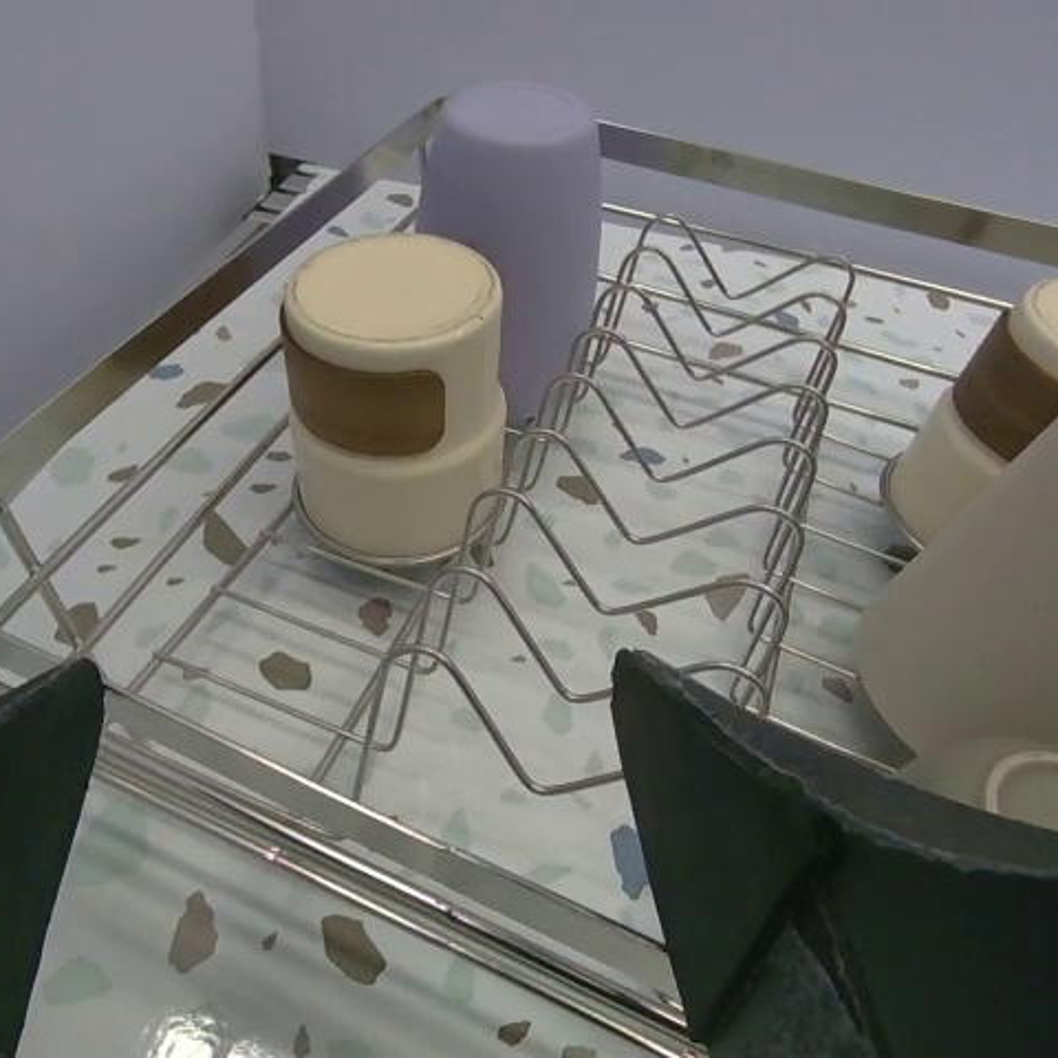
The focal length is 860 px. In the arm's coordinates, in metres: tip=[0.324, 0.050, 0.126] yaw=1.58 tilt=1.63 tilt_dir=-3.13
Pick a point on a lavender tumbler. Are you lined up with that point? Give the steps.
Lavender tumbler: at (514, 148)
Spot straight below the gripper: (360, 935)
Offset right in the picture ≈ 0.044 m
Offset up in the picture ≈ 0.200 m
Picture right, in the arm's axes = (cos(yaw), sin(yaw)) = (cos(1.58), sin(1.58)) = (-0.009, 1.000)
Picture up, in the arm's axes = (-sin(yaw), cos(yaw)) = (-1.000, -0.009)
Move = offset right · picture right + offset up · picture up = 0.044 · (-0.009, 1.000) + 0.200 · (-1.000, -0.009) = (-0.200, 0.042) m
New position = tip + move = (0.324, 0.050) + (-0.200, 0.042) = (0.124, 0.092) m
Distance to move = √((-0.200)² + 0.042²) = 0.204 m
Lined up (within 0.02 m)? 0.204 ≥ 0.02, so no
